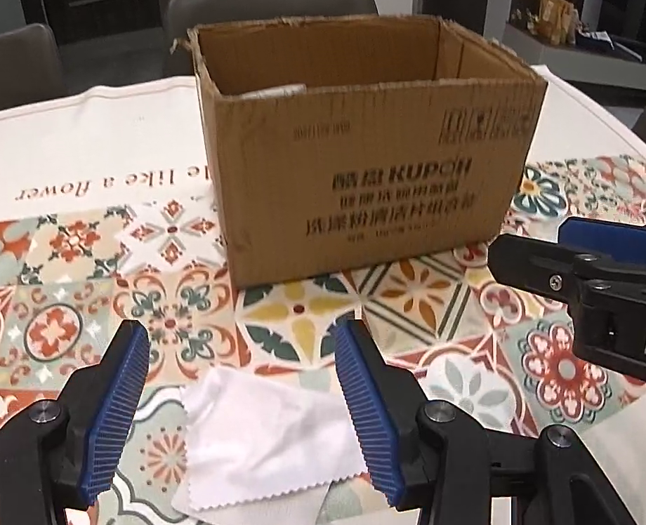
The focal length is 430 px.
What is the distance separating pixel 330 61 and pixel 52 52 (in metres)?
0.493

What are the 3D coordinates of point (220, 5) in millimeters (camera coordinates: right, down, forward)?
(-150, -410, 587)

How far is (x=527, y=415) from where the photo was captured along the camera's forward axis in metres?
0.252

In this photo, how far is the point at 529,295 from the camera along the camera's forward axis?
1.054 ft

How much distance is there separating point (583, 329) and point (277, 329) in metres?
0.222

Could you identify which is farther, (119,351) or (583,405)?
(583,405)

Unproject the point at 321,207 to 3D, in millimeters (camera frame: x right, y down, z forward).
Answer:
(-1, -34, 268)

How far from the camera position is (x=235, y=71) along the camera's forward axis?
321mm

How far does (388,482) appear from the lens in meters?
0.077

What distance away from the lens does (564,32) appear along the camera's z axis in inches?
77.52

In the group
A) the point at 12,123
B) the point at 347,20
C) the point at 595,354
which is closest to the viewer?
the point at 595,354

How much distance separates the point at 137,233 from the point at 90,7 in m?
3.205

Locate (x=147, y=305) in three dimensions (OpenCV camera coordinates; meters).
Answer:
(-0.125, 0.033, 0.293)

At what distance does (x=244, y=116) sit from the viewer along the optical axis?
20.6 centimetres

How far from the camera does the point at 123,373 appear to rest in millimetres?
90

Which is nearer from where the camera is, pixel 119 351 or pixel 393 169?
pixel 119 351

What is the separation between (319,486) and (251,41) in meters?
0.317

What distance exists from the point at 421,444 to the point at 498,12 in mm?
2957

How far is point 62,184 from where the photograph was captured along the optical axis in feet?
1.263

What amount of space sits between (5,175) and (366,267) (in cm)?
41.3

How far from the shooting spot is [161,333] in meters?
0.278

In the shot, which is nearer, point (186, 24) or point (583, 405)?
point (583, 405)

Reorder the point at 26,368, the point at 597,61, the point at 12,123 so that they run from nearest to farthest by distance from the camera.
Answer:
the point at 26,368
the point at 12,123
the point at 597,61
